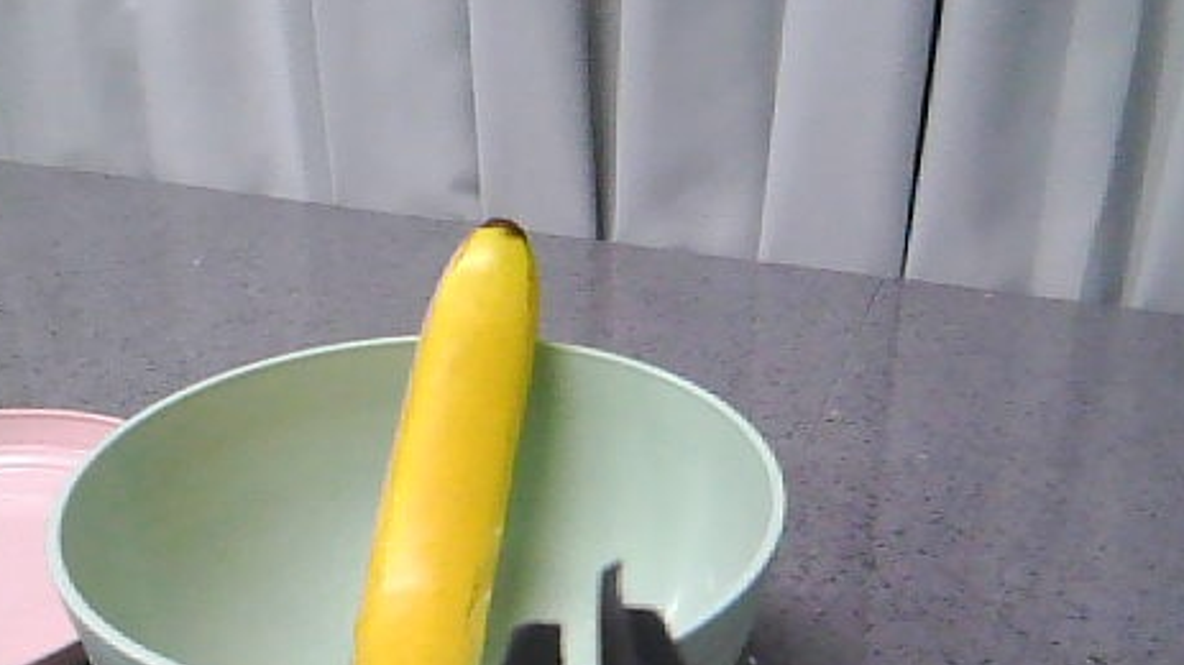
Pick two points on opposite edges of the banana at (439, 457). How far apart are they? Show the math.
True span ≈ 3.8 cm
Edges: (395, 450), (513, 471)
Apparent span = √((513 - 395)² + (471 - 450)²) = 120 px
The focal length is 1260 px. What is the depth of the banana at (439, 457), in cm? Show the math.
Distance = focal length × true span / apparent span = 1260 × 3.8 / 120 = 39.9 cm
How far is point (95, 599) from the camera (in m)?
0.334
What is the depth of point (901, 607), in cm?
46.3
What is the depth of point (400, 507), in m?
0.389
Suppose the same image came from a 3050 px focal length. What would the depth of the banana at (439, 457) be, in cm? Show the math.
Distance = focal length × true span / apparent span = 3050 × 3.8 / 120 = 96.6 cm
